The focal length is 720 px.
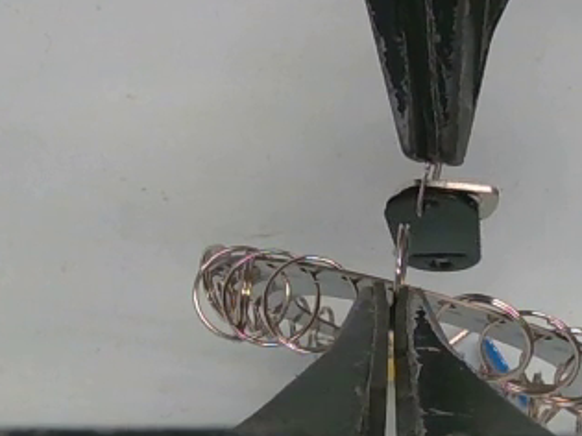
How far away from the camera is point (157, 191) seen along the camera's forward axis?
416 mm

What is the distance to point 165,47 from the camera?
455 millimetres

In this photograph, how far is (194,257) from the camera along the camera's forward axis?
15.43 inches

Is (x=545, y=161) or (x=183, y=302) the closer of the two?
(x=545, y=161)

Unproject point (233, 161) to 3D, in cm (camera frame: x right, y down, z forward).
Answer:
(-3.1, -3.1, 40.8)

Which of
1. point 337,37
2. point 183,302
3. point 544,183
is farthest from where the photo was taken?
point 337,37

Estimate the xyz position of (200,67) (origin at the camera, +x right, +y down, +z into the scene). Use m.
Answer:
(-0.053, -0.089, 0.441)

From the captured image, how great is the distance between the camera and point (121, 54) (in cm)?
46.4

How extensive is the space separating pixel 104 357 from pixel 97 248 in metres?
0.06

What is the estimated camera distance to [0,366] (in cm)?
40.4

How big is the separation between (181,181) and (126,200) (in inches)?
1.31

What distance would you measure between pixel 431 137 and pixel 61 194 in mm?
336

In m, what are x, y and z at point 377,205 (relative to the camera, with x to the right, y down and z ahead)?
(0.045, -0.006, 0.370)

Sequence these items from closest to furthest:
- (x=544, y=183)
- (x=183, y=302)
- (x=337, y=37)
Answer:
(x=544, y=183)
(x=183, y=302)
(x=337, y=37)

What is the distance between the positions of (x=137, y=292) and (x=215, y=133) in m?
0.10

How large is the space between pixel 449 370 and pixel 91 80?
406 millimetres

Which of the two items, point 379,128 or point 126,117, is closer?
point 379,128

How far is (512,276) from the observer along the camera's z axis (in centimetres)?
33.4

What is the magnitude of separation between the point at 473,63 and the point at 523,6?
28.5cm

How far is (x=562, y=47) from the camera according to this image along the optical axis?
0.37m

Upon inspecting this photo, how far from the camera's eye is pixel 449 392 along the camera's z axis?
0.09 m

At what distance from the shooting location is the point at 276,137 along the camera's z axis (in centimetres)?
40.5

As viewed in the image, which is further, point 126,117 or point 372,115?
point 126,117
